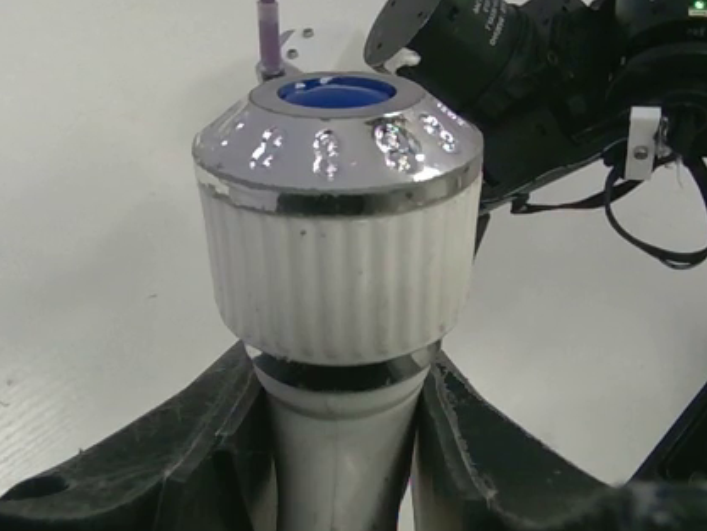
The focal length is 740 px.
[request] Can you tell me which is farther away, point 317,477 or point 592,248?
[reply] point 592,248
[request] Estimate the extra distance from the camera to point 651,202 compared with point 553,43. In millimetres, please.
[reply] 359 mm
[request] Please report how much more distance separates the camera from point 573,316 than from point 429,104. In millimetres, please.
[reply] 471 mm
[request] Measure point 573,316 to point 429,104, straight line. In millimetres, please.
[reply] 501 mm
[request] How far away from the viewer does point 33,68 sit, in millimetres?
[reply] 464 mm
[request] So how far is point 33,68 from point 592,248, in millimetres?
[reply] 436 mm
